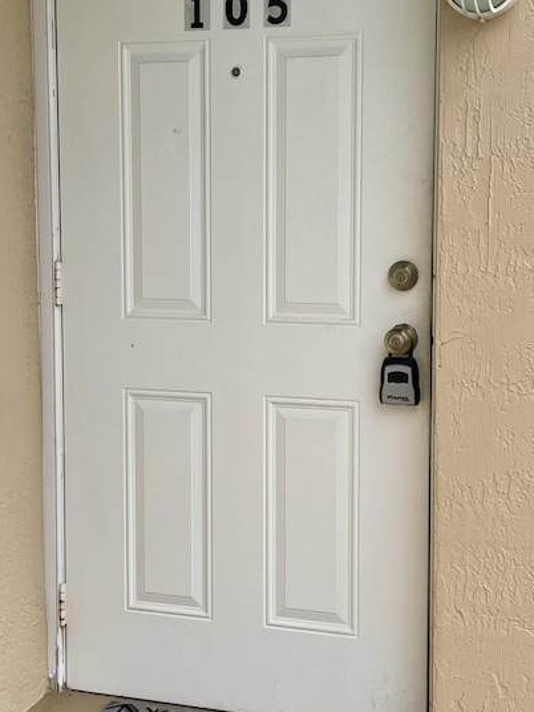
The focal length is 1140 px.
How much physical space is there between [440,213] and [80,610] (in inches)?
56.5

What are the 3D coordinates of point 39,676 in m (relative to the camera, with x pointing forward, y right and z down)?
(3.05, -0.61, 0.85)

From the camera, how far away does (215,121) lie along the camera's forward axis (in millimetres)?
2798

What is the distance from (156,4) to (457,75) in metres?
0.80

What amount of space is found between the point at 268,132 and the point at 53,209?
1.99ft

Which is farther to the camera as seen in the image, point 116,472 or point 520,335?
point 116,472

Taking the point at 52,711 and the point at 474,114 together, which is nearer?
the point at 474,114

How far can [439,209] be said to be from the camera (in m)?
2.54

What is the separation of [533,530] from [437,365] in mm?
419

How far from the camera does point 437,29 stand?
261 cm

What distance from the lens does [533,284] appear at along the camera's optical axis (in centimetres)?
248

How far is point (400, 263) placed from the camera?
8.83 feet

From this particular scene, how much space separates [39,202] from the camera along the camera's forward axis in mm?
2956

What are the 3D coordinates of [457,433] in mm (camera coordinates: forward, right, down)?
(2570, 428, 174)

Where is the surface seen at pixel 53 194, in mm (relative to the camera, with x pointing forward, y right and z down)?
(2946, -549, -416)

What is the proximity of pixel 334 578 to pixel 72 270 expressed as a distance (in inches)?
40.6

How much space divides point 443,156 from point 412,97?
0.22 meters

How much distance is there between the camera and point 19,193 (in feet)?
9.47

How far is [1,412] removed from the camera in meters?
2.86

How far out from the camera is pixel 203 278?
9.38ft

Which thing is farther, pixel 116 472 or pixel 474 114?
pixel 116 472
